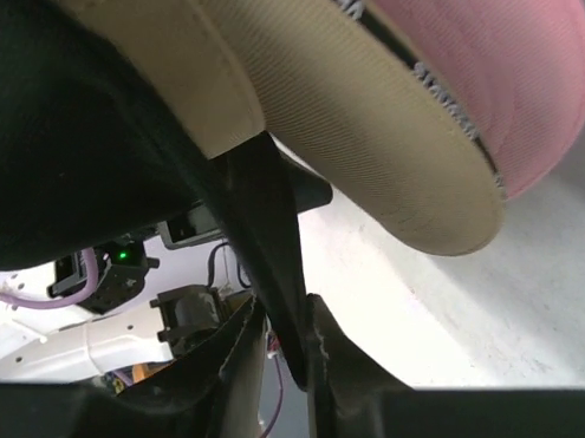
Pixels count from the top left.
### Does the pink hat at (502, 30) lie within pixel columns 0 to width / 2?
no

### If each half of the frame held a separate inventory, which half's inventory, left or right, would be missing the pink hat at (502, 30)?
left

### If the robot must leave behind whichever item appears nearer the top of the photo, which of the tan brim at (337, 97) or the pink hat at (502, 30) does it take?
the tan brim

